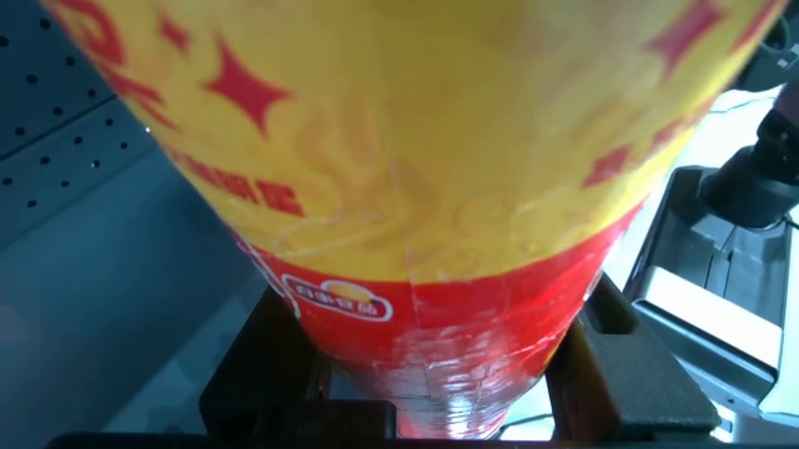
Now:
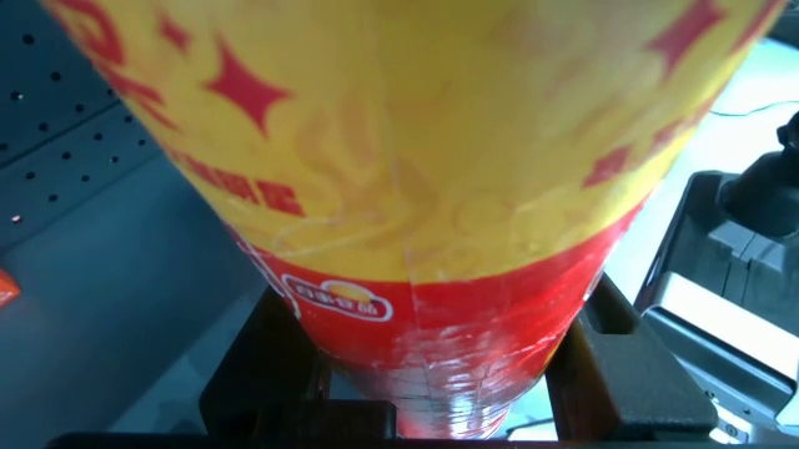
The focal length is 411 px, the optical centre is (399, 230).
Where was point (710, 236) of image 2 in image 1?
[692, 229]
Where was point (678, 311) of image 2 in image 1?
[663, 304]
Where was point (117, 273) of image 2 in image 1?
[101, 279]
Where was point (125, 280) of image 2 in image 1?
[109, 285]
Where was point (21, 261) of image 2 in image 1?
[0, 268]
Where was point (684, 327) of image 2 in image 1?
[669, 319]
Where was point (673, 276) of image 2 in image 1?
[657, 270]
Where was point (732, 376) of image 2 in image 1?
[716, 366]
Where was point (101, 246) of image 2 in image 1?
[83, 251]
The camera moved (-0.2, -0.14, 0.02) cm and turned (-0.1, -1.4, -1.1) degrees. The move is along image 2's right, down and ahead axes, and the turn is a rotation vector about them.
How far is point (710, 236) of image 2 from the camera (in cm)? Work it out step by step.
In image 1: (692, 229)
Lens distortion: small
Corrected for the turn = (692, 229) rotated by (0.1, 1.4, 1.1) degrees = (707, 234)
Disparity in x = 707 - 710 = -3 px, too small to triangulate
Estimated depth ~ 42.2 cm
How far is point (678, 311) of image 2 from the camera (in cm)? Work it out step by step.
In image 1: (663, 304)
Lens distortion: small
Corrected for the turn = (663, 304) rotated by (0.1, 1.4, 1.1) degrees = (676, 310)
Disparity in x = 676 - 678 = -2 px, too small to triangulate
Estimated depth ~ 36.9 cm
